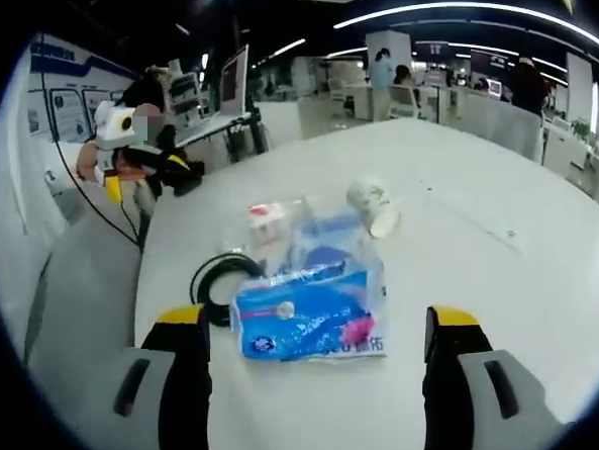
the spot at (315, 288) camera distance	20.5 cm
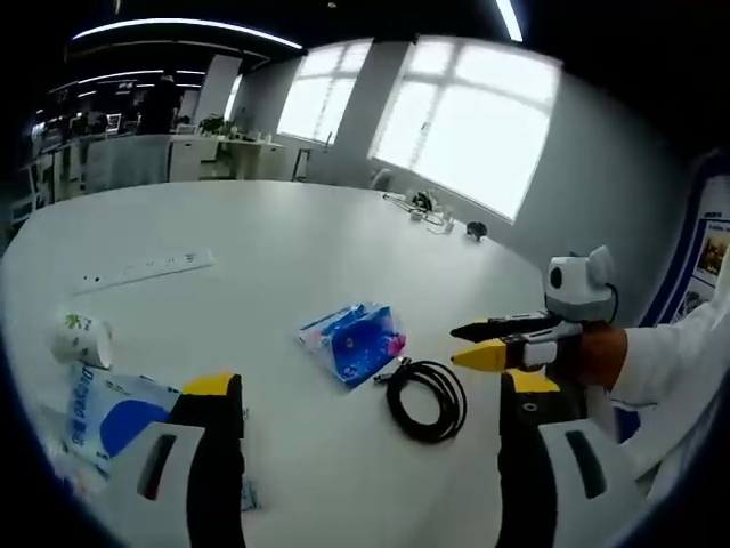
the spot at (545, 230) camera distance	160.3 cm
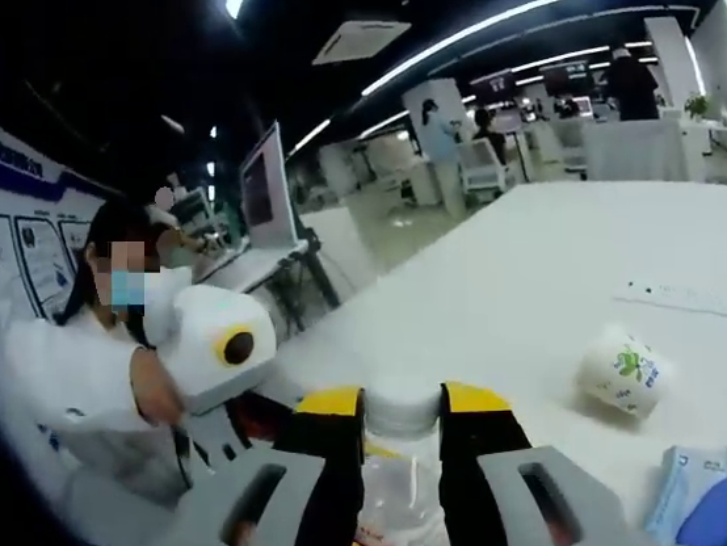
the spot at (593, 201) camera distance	51.2 cm
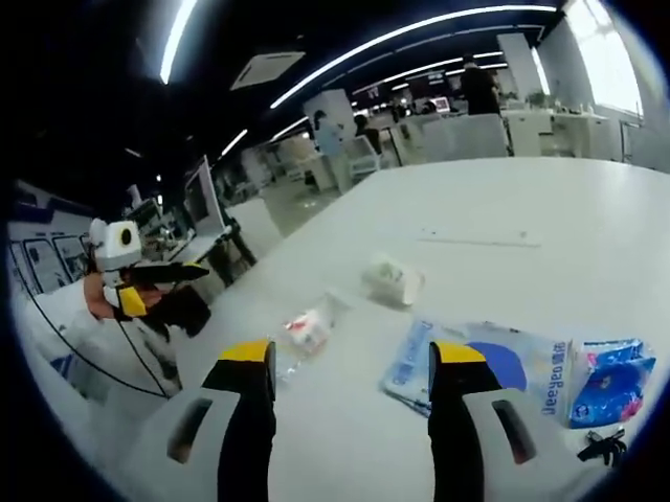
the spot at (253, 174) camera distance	463.2 cm
